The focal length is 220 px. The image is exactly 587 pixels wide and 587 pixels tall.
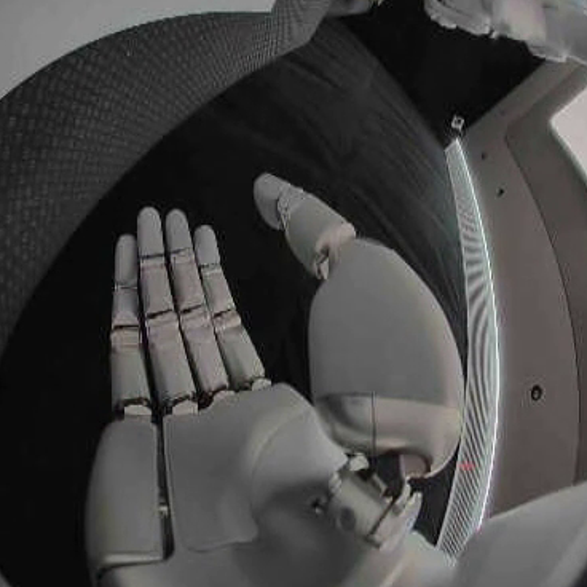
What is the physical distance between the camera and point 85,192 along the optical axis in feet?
0.469

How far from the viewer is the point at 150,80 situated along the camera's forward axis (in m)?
0.141

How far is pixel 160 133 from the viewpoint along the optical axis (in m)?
0.215

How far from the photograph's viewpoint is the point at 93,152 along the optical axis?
0.126m

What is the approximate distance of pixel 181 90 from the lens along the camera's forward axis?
196mm

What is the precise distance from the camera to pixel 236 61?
268 millimetres

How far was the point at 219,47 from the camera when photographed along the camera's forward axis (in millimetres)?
202

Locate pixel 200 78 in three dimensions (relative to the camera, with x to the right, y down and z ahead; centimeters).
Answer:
(-12.5, -23.6, 21.6)

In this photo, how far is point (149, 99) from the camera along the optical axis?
157mm

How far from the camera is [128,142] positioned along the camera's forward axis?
168 mm
